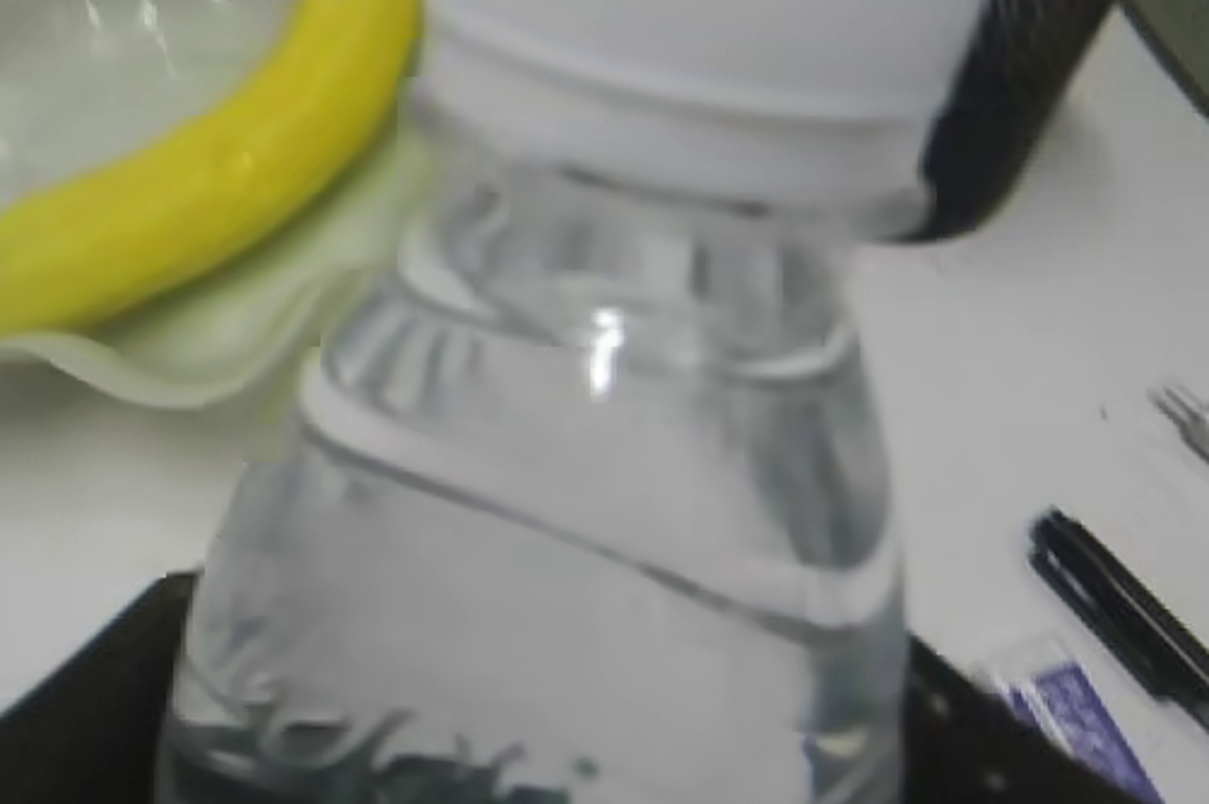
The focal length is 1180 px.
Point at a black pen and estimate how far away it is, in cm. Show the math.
Pixel: (1113, 603)
Opposite edges: (1122, 663), (1172, 614)
Span in the image = √((1172 - 1122)² + (663 - 614)²) = 70 px
Physical span ≈ 1.5 cm
Depth = focal length × physical span / span in the image = 1180 × 1.5 / 70 = 25.3 cm
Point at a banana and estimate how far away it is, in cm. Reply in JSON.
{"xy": [119, 234], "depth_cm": 28.4}
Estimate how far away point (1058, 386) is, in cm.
30.1
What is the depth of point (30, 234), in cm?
27.6
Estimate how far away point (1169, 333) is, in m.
0.310
